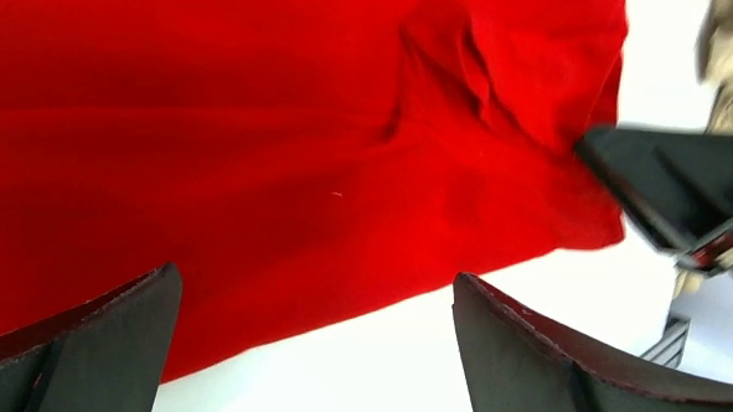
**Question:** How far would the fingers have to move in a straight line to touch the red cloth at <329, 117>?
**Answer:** 3.1 inches

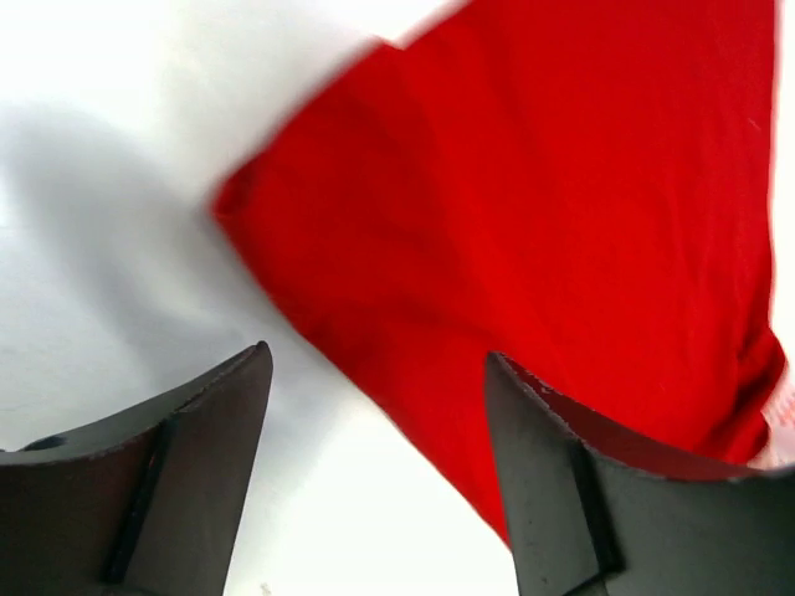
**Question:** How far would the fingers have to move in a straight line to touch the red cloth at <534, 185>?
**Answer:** 5.4 inches

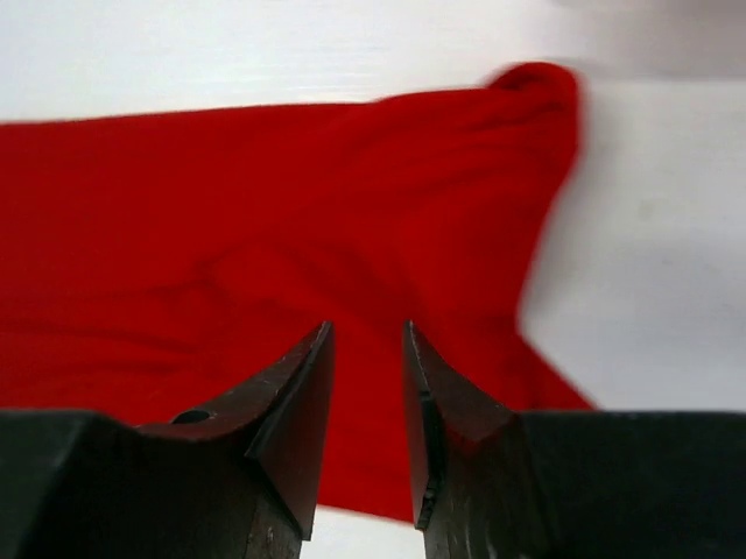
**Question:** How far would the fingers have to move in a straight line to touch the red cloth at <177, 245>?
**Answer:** 7.2 inches

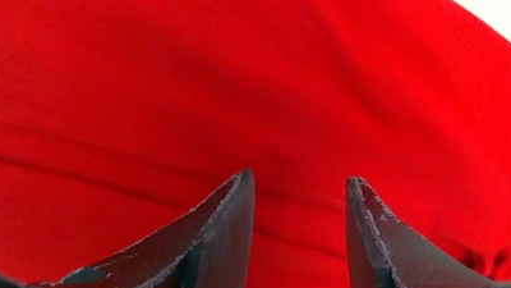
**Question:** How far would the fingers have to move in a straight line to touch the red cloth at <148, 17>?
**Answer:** 3.2 inches

